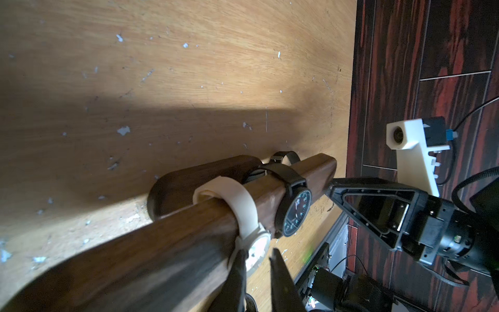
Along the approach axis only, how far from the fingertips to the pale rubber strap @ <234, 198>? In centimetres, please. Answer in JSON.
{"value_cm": 1.2}
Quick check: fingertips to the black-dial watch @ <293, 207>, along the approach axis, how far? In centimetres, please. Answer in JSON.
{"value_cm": 3.8}
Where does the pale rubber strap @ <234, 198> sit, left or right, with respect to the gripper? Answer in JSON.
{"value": "left"}
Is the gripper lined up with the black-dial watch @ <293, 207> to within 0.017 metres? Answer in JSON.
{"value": false}
